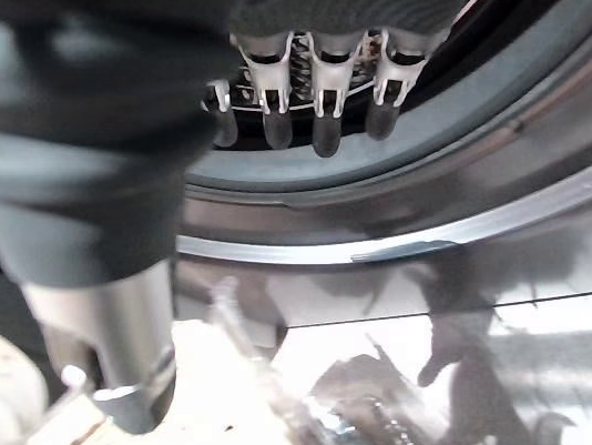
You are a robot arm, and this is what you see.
Looking at the surface at column 128, row 324 and the surface at column 486, row 130, the camera sits closer to the surface at column 128, row 324.
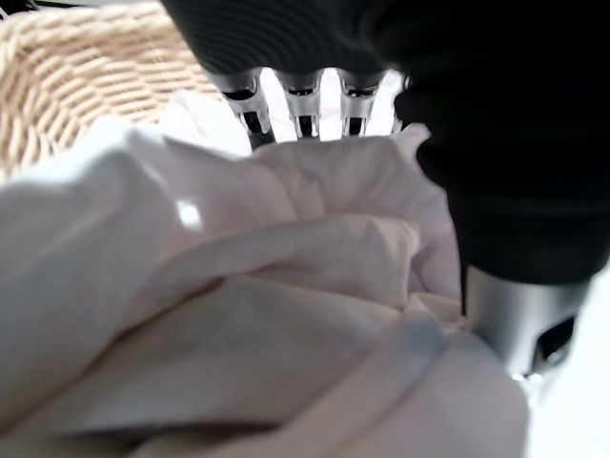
Looking at the surface at column 121, row 16 and the surface at column 281, row 404, the camera sits closer to the surface at column 281, row 404.
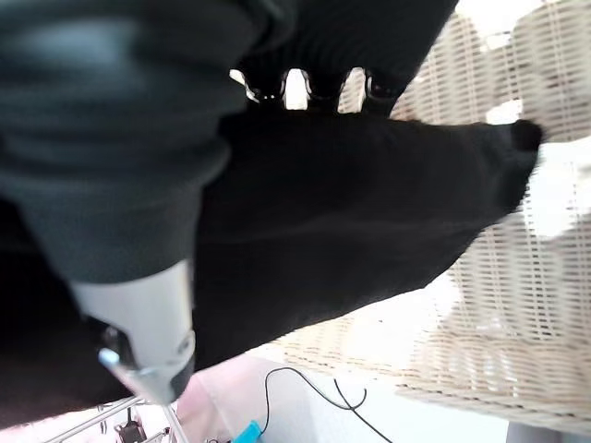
Looking at the surface at column 480, row 191 and the surface at column 515, row 266, the camera sits closer to the surface at column 480, row 191.
